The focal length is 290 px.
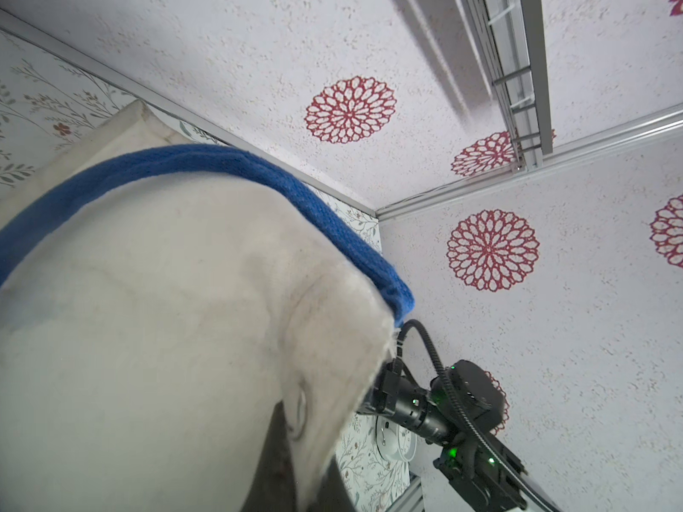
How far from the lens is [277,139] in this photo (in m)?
0.571

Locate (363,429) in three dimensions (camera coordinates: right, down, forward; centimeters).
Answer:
(4.5, 37.8, 67.9)

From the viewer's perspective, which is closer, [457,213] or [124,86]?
[124,86]

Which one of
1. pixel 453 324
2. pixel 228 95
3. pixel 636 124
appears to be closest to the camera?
pixel 228 95

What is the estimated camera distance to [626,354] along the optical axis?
2.182 ft

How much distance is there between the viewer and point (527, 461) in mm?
732

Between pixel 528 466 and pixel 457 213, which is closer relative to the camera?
pixel 528 466

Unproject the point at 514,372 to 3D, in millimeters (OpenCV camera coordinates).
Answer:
(414, 268, 770)

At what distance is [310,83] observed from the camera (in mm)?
451

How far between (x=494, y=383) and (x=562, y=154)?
53.9 cm

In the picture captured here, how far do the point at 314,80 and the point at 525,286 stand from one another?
675 mm

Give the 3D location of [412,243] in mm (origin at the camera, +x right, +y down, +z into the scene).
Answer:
(217, -38, 963)

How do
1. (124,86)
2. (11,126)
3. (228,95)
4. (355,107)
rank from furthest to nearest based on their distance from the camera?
(355,107)
(228,95)
(124,86)
(11,126)

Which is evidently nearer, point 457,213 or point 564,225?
point 564,225

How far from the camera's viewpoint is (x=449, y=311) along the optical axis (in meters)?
0.874

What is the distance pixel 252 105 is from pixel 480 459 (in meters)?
0.582

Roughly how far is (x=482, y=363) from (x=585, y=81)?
1.981ft

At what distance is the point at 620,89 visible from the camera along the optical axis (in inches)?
23.01

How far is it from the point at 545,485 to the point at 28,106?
111.0 centimetres

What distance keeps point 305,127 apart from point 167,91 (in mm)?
242

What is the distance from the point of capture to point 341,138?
60.5cm

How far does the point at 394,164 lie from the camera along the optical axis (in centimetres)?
72.2

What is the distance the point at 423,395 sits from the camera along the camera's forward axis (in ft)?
1.298
